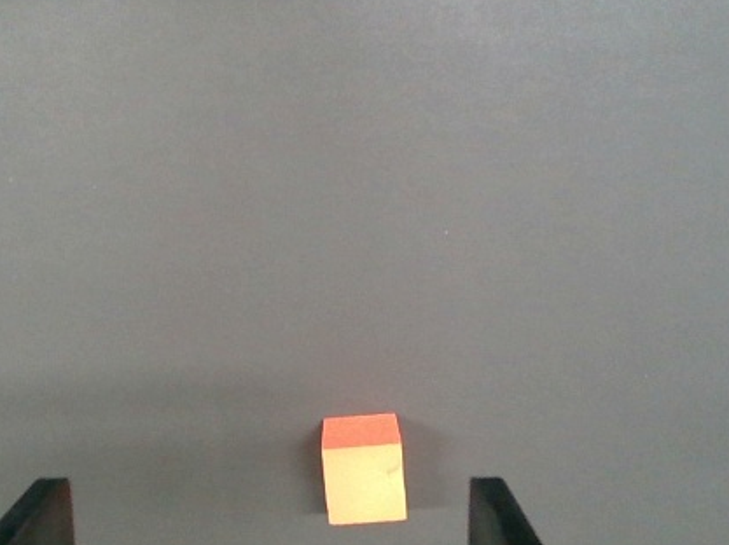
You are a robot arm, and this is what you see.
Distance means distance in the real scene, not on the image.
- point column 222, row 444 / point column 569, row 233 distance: 34 centimetres
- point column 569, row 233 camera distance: 55 centimetres
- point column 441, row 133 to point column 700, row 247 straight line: 22 centimetres
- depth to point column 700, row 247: 56 centimetres
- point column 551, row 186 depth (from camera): 55 centimetres
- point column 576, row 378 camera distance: 58 centimetres
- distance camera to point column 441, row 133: 54 centimetres
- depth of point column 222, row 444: 57 centimetres
